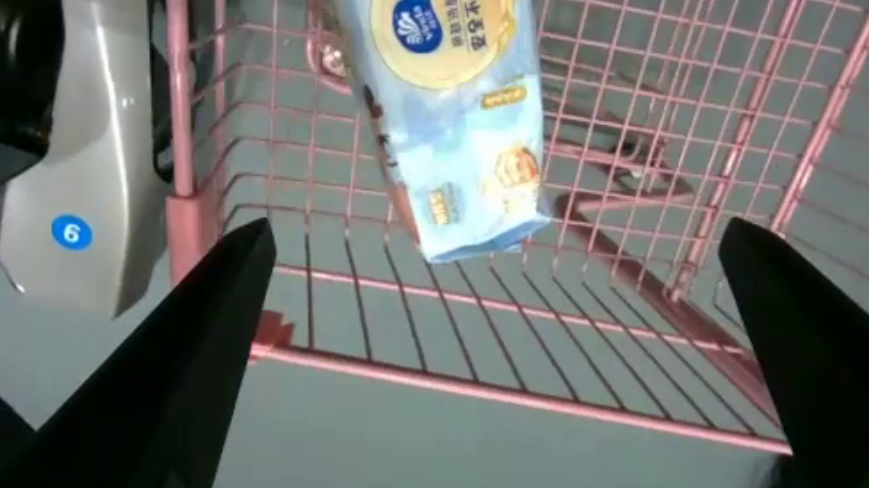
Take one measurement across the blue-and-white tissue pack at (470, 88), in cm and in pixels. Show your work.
Actual span ≈ 7.5 cm
Edge pixels: (367, 102), (540, 79)
Apparent span = √((540 − 367)² + (102 − 79)²) = 175 px
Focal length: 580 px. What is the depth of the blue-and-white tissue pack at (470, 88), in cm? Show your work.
Depth = focal length × actual span ÷ apparent span = 580 × 7.5 ÷ 175 = 24.9 cm
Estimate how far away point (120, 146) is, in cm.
70.1
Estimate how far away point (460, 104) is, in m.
0.244
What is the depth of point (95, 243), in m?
0.761
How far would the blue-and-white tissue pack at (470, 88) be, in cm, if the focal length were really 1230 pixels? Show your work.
Depth = focal length × actual span ÷ apparent span = 1230 × 7.5 ÷ 175 = 52.7 cm
